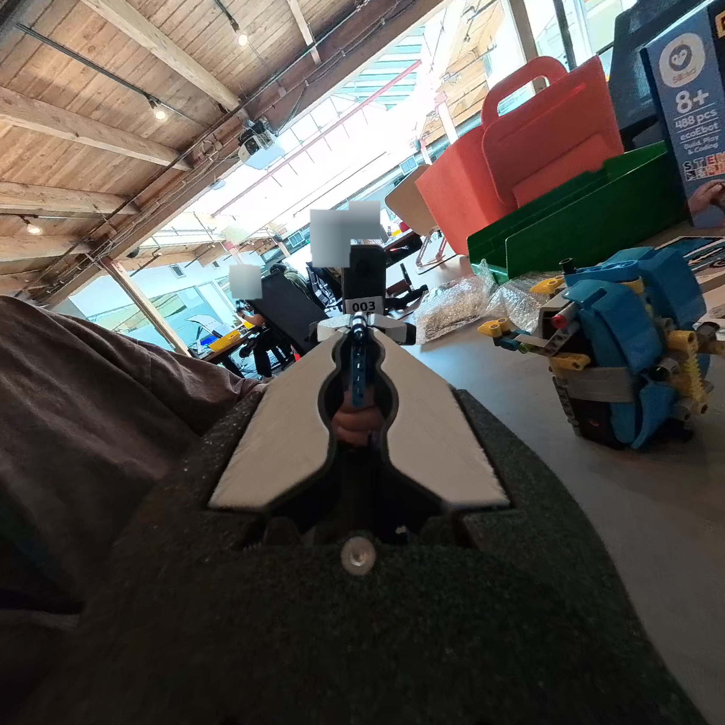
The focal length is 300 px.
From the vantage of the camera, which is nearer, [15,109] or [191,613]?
[191,613]

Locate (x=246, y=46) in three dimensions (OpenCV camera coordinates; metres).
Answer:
(-1.325, -3.622, 3.483)

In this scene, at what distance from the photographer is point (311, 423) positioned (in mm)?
83

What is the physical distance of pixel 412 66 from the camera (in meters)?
4.817

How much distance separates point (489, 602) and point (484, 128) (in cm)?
75.7

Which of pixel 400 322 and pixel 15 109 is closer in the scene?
pixel 400 322

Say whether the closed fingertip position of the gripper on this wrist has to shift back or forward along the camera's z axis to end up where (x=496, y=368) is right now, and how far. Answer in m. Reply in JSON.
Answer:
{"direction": "forward", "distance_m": 0.211}

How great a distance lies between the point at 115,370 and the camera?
0.347m

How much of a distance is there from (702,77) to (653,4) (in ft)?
3.362

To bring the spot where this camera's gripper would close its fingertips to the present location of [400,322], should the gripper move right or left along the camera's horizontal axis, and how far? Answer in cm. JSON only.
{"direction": "right", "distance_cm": 2.7}

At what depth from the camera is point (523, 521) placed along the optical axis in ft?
0.198

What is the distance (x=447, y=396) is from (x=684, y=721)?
6.6 centimetres

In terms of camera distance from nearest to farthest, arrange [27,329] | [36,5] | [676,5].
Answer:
[27,329], [676,5], [36,5]

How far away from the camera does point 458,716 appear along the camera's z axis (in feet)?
0.120

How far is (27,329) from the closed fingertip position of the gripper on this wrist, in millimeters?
383

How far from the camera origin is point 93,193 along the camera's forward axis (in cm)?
444.6

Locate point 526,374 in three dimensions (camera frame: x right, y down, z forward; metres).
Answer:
(0.175, 0.013, 0.325)

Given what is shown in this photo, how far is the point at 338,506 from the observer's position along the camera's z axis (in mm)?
268

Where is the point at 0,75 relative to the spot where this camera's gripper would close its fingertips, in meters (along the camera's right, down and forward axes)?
(-2.968, -2.337, 2.343)

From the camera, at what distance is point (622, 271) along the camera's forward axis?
6.43 inches

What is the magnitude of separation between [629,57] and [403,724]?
161.1 cm

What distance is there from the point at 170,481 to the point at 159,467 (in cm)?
31.5

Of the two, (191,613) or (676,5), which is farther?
(676,5)

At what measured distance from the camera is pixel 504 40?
4632mm

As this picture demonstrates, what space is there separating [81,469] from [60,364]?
0.126 meters

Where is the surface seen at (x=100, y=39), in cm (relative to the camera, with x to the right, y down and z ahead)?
(-228.3, -282.0, 265.2)

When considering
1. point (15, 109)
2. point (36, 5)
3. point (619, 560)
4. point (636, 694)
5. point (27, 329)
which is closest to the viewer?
point (636, 694)
